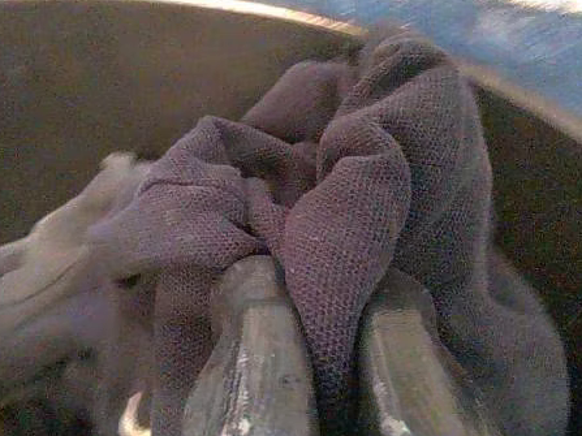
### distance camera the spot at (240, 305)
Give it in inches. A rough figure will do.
3 inches

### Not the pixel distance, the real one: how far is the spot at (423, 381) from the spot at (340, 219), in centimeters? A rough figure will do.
3 centimeters

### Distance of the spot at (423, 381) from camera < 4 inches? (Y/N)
Y

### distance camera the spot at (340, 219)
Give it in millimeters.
84 millimeters

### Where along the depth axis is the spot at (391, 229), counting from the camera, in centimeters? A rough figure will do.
8 centimeters

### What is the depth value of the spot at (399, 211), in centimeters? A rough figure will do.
9 centimeters

